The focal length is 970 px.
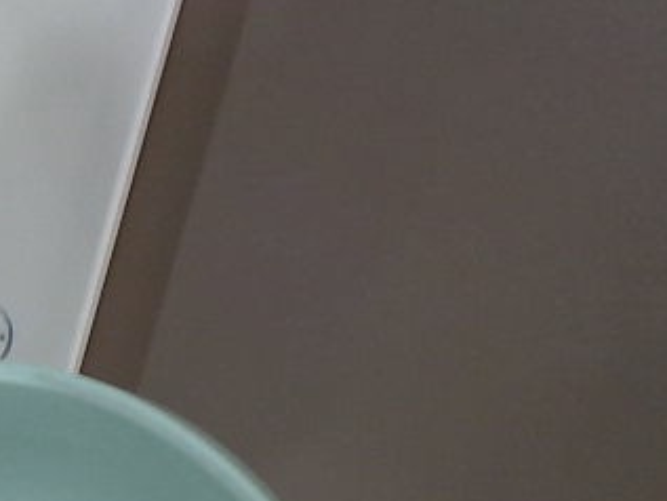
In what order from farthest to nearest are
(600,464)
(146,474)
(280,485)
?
(280,485) > (600,464) > (146,474)

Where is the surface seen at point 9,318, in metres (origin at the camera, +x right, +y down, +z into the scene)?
(-0.105, 0.022, 0.311)

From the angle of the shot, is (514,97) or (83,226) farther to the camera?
(83,226)

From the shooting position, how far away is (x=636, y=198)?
0.867ft

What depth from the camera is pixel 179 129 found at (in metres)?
0.29

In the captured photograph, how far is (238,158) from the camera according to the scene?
0.955 ft

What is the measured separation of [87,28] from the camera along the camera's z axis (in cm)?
29.9

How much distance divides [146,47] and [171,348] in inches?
3.64

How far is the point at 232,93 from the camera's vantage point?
0.954ft

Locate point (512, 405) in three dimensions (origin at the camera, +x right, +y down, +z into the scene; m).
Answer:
(0.050, 0.043, 0.274)

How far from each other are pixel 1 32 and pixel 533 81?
0.546 ft

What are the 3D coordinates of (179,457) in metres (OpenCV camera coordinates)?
(-0.029, 0.040, 0.185)

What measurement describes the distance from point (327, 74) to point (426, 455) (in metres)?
0.11

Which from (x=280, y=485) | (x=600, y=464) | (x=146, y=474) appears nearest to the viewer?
(x=146, y=474)

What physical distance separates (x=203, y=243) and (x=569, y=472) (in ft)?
0.41

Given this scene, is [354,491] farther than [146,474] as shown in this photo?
Yes

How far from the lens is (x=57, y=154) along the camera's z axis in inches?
11.97

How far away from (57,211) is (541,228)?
14.9cm

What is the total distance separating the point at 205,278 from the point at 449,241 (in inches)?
2.95

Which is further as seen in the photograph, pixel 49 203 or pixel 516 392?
pixel 49 203

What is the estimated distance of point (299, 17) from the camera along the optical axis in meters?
0.28

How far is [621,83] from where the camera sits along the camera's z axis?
0.26m

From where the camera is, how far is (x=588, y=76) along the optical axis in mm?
266
